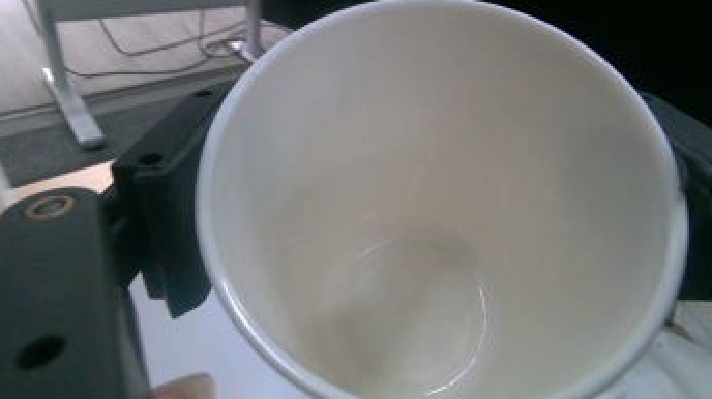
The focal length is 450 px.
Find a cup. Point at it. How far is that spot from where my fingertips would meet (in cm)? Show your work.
Where the fingertips would meet: pixel (406, 131), depth ≈ 10.8 cm
Cup: pixel (435, 203), depth ≈ 13.2 cm
Forward = object depth − fingertip depth = 13.2 − 10.8 = 2.4 cm
Right of the fingertips ≈ 1.0 cm
Down from the fingertips ≈ 2.0 cm
Distance = √(forward² + right² + down²) = √(2.4² + 1.0² + 2.0²) = 3.3 cm
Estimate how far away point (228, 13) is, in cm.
243.2
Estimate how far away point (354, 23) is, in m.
0.099
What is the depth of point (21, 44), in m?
1.776
